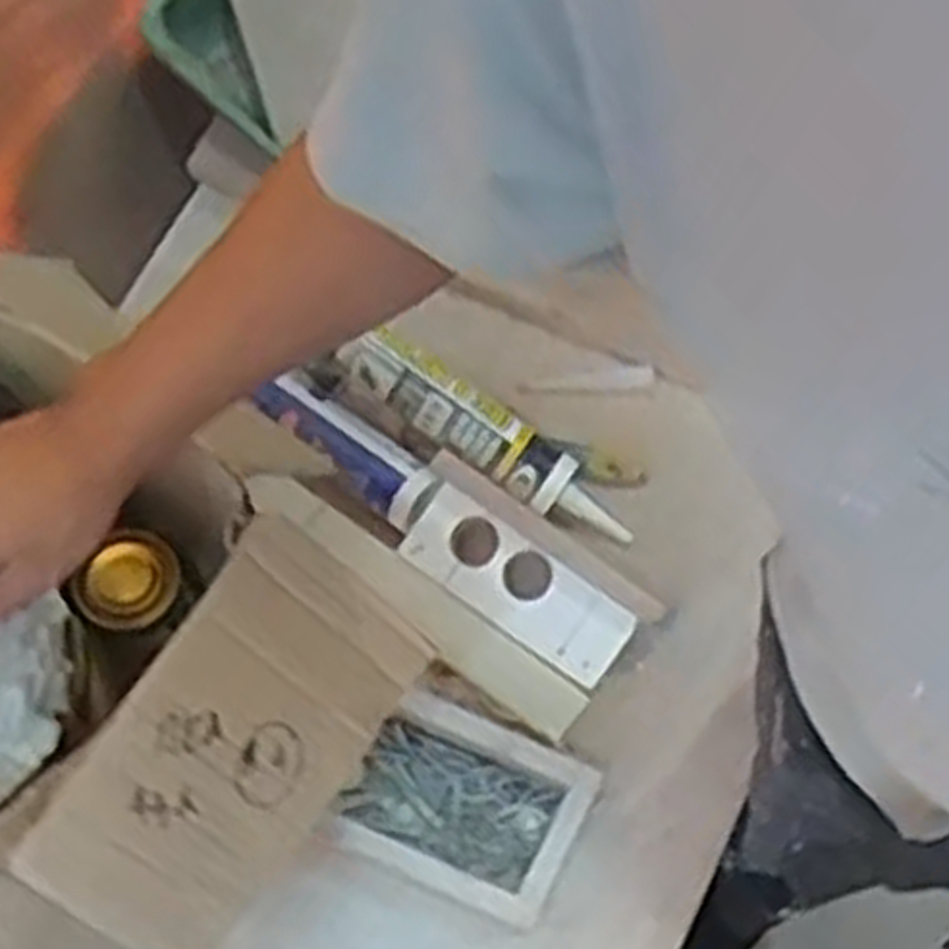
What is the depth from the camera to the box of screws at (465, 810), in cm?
101.6
